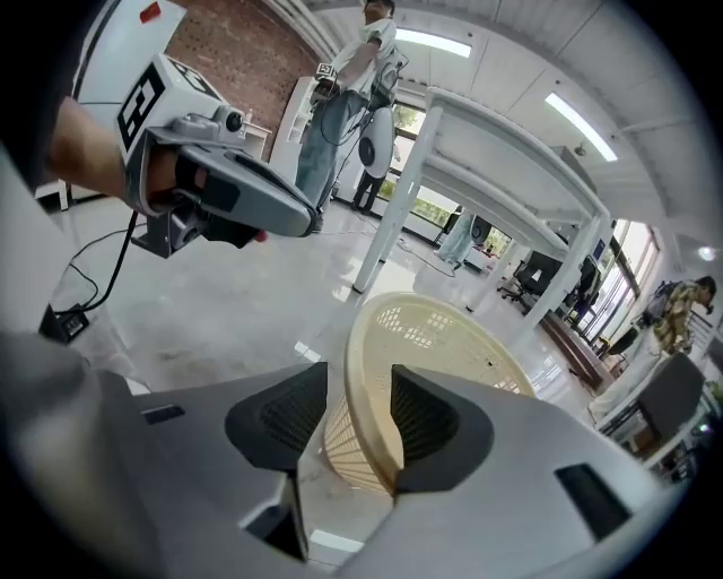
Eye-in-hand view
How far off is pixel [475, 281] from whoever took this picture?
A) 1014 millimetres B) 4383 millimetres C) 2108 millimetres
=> C)
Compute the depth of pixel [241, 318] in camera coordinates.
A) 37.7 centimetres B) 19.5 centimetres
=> A)
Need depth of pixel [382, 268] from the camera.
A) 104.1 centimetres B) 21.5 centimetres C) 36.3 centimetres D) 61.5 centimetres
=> A)
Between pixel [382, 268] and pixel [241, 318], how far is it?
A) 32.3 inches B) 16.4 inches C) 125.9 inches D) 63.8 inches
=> A)
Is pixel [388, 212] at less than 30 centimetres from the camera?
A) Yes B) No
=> B)
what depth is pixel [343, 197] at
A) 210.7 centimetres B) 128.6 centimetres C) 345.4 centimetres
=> C)
